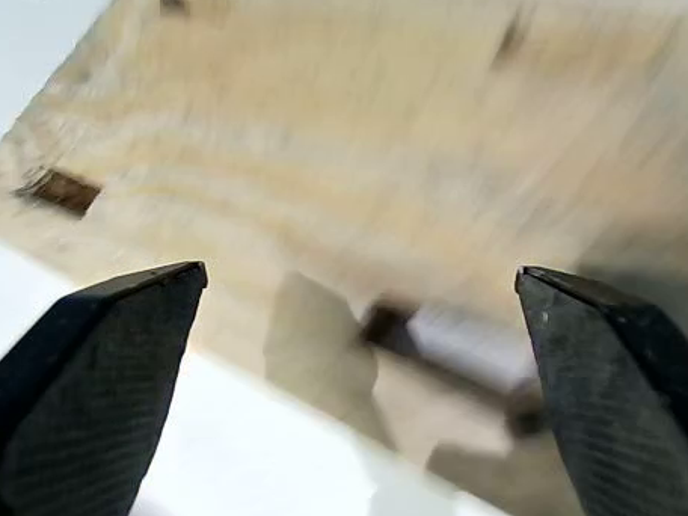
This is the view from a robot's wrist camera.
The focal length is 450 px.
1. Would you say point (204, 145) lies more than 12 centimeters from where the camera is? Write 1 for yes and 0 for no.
1
